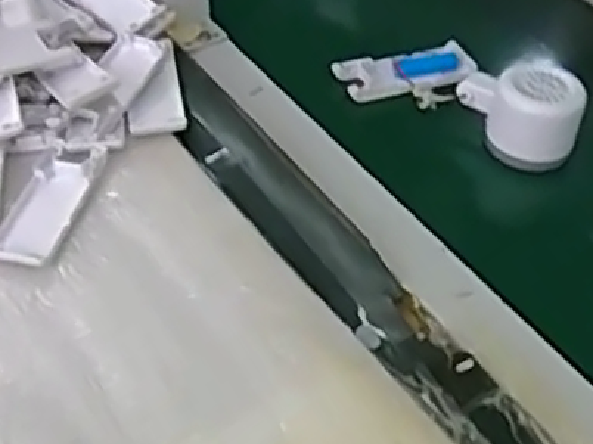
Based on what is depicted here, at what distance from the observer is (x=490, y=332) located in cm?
50.5

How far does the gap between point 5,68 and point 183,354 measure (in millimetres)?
248

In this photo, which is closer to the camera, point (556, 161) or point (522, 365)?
point (522, 365)

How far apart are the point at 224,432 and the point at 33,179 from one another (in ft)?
0.734

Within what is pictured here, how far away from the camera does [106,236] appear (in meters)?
0.542

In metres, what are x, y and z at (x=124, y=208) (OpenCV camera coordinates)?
(-0.108, -0.009, 0.558)

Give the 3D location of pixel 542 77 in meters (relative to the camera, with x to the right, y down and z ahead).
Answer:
(0.161, -0.095, 0.586)

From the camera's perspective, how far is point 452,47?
691 mm

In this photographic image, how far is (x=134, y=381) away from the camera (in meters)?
0.465

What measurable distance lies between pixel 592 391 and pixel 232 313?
19.4cm

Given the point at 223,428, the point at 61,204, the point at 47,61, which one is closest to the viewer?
the point at 223,428

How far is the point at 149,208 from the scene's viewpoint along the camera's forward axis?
1.836 feet

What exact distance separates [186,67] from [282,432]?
0.319 meters

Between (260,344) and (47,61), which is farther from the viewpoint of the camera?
(47,61)

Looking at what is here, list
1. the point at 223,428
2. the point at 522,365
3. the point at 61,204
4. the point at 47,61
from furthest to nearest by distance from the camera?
the point at 47,61 → the point at 61,204 → the point at 522,365 → the point at 223,428

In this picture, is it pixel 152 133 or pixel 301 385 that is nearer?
pixel 301 385

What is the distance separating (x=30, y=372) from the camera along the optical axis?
473mm

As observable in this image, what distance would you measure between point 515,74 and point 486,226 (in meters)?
0.108

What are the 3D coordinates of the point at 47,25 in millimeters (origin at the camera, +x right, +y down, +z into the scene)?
(-179, -142, 630)

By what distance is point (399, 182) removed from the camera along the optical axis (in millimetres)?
654

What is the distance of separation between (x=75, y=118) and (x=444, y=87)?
0.269m

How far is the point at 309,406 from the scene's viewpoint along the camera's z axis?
0.444 meters

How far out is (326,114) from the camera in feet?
2.226
